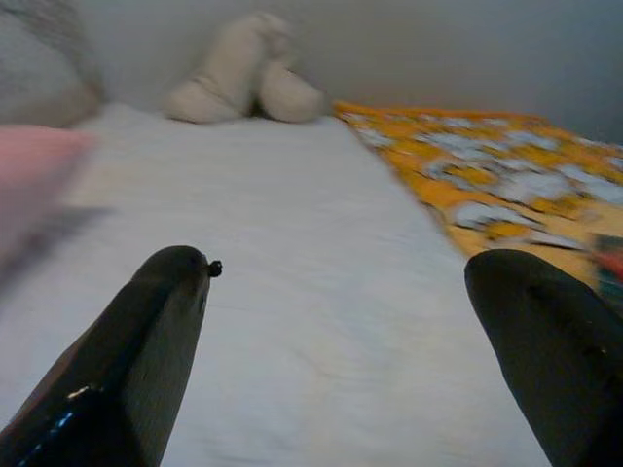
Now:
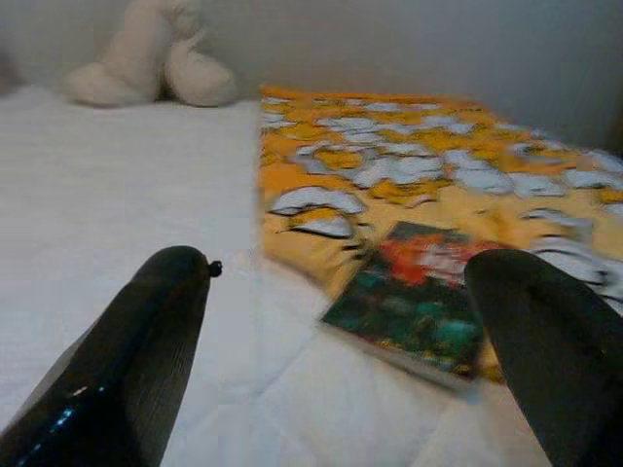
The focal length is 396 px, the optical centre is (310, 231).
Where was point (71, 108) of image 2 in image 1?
[174, 125]
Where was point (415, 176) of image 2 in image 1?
[551, 191]
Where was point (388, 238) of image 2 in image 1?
[601, 251]
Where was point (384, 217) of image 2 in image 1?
[569, 230]
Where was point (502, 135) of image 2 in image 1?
[591, 150]
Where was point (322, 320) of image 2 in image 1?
hidden
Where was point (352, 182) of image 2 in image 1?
[499, 196]
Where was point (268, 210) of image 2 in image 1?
[452, 224]
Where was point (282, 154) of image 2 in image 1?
[414, 170]
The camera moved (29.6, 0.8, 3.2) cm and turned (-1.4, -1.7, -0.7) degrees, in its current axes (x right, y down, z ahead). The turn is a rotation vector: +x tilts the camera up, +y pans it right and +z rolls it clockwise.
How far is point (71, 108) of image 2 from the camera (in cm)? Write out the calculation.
In image 1: (174, 125)
Lens distortion: small
Corrected for the turn = (174, 125) rotated by (1.4, 1.7, 0.7) degrees = (187, 114)
Parallax in x = 187 - 71 = 116 px
Pixels from centre = 187 - 310 = -123 px
Depth = (focal length · move right - pixels from centre · move ahead) / parallax = (396 · 29.6 - (-123) · 3.2) / 116 = (11721.6 - (-393.6)) / 116 = 12115.2 / 116 = 104.4 cm
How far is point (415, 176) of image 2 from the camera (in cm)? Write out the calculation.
In image 1: (551, 191)
Lens distortion: small
Corrected for the turn = (551, 191) rotated by (1.4, 1.7, 0.7) degrees = (569, 183)
Parallax in x = 569 - 415 = 154 px
Pixels from centre = 569 - 310 = 259 px
Depth = (focal length · move right - pixels from centre · move ahead) / parallax = (396 · 29.6 - 259 · 3.2) / 154 = (11721.6 - 828.8) / 154 = 10892.8 / 154 = 70.7 cm
